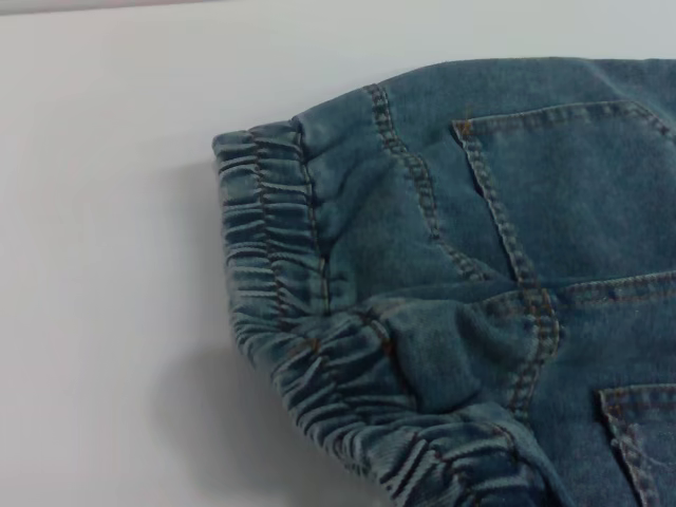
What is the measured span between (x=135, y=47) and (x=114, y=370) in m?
0.189

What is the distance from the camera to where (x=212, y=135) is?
32.7 cm

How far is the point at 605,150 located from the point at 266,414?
22.5cm

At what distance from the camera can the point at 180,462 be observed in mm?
240

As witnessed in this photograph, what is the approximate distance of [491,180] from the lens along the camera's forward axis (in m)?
0.321

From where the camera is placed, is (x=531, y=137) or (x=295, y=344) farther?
(x=531, y=137)

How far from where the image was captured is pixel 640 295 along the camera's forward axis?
0.290 meters

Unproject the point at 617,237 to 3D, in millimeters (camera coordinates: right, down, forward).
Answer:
(137, -9, 311)

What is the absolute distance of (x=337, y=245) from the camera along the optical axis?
0.927 feet

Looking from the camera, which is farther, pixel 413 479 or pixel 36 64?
pixel 36 64

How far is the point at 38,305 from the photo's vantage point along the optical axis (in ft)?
0.877

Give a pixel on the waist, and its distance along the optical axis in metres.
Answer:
(276,243), 0.281 metres

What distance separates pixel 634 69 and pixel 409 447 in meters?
0.282

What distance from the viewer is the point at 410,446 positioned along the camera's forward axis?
221 mm

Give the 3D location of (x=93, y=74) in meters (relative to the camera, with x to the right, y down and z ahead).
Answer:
(-0.124, -0.096, 0.340)

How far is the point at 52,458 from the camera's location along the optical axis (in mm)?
236

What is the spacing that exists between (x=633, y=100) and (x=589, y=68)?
3.1cm
